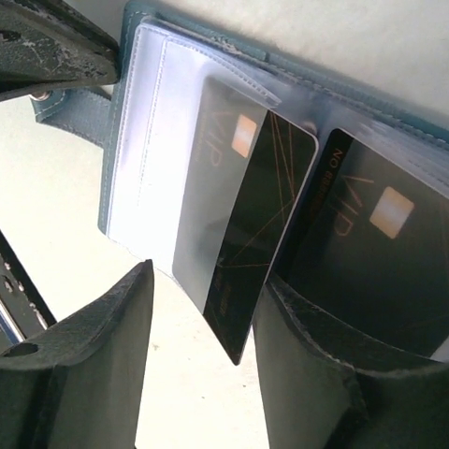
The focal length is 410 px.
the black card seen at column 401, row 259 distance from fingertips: 6.9 centimetres.
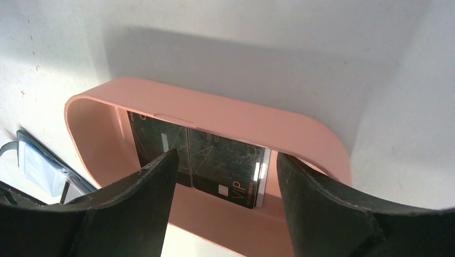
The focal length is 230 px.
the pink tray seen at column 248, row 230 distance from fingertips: 6.6 centimetres.
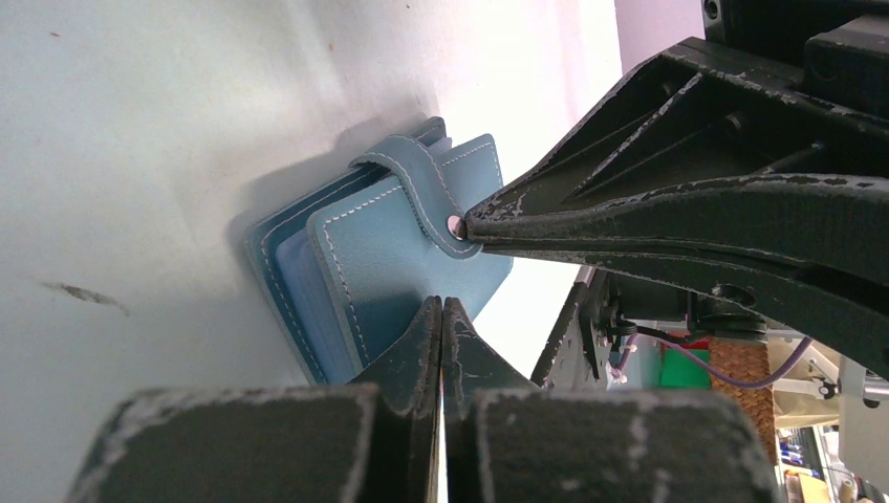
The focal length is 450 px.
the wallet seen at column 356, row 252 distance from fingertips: 4.2 centimetres.
